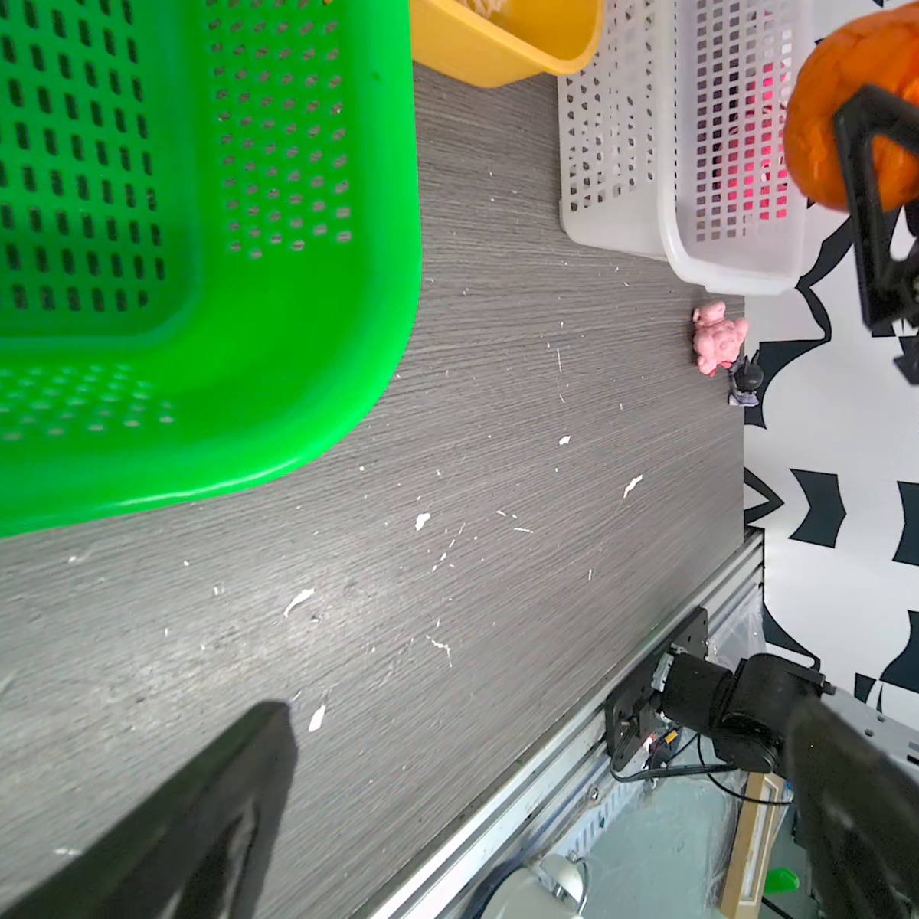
> Should the gripper go up or down in the onboard camera view so it's aimed squarely at the yellow plastic tub @ (460,55)?
A. down
B. up
B
> How far ahead of the fingertips is the yellow plastic tub @ (460,55), measured along the gripper's pointing direction?
A. 48cm
B. 24cm
B
> Would the gripper have to move left or right to meet the yellow plastic tub @ (460,55)?
A. right
B. left
B
